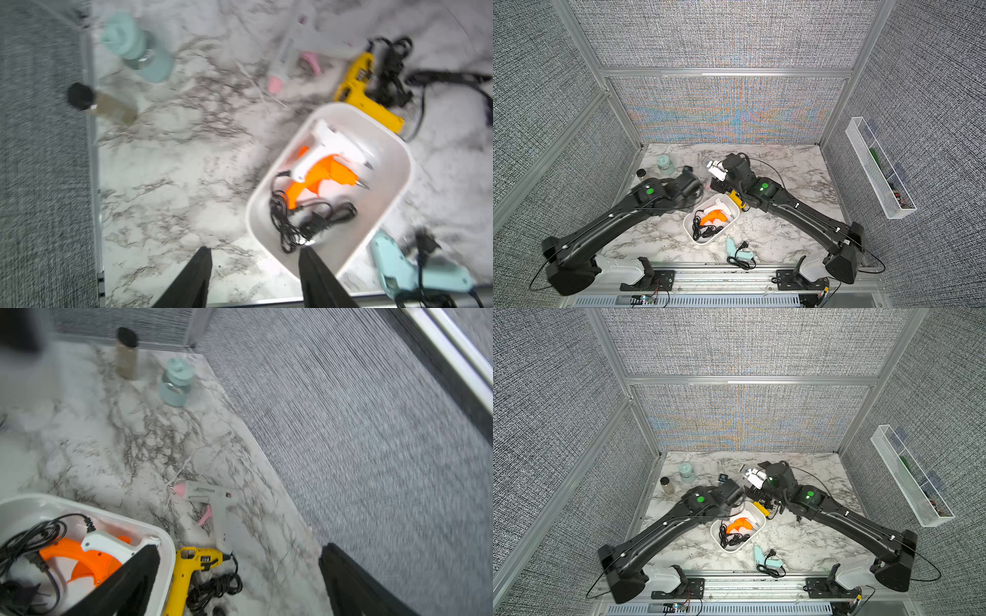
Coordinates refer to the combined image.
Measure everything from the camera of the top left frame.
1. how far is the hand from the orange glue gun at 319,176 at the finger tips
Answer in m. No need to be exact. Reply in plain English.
The straight-line distance between the gripper tips and the orange glue gun at 319,176 is 0.23 m.
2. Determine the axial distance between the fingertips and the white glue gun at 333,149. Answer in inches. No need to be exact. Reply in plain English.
In the pointing direction, the distance still to close between the jaws and the white glue gun at 333,149 is 8 in.
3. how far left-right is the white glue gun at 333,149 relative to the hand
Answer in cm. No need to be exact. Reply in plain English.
The left-right offset of the white glue gun at 333,149 with respect to the end effector is 13 cm right.
